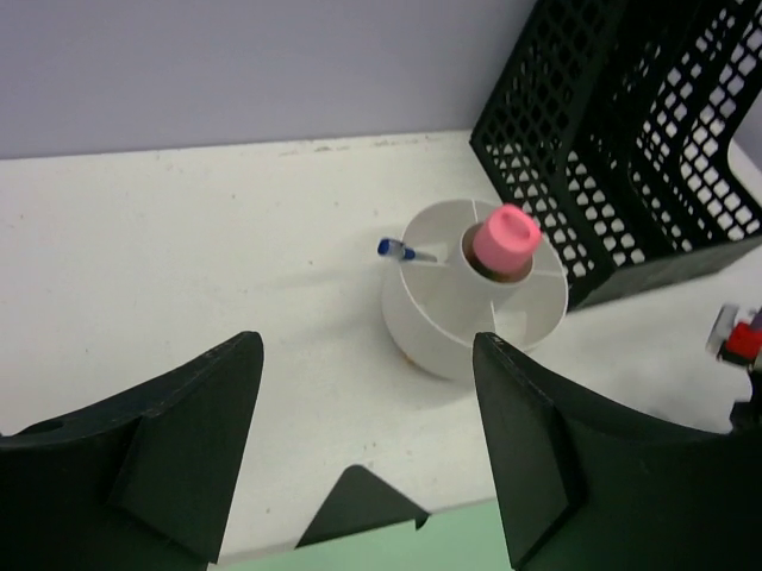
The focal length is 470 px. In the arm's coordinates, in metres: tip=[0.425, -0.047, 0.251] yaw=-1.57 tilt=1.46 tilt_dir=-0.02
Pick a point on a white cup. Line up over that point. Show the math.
White cup: at (476, 303)
Spot straight below the gripper: (310, 487)
Offset right in the image ≈ 0.112 m
Offset up in the image ≈ 0.121 m
Image right, in the arm's axes = (cos(yaw), sin(yaw)) = (cos(-1.57), sin(-1.57)) = (0.001, -1.000)
Image up, in the arm's axes = (-sin(yaw), cos(yaw)) = (1.000, 0.001)
Move = offset right × image right + offset up × image up = 0.112 × (0.001, -1.000) + 0.121 × (1.000, 0.001) = (0.121, -0.112) m
Target = tip + move = (0.425, -0.047) + (0.121, -0.112) = (0.546, -0.159) m
Distance to move = √(0.121² + (-0.112)²) = 0.165 m
Already lined up (within 0.02 m)? 0.165 ≥ 0.02, so no
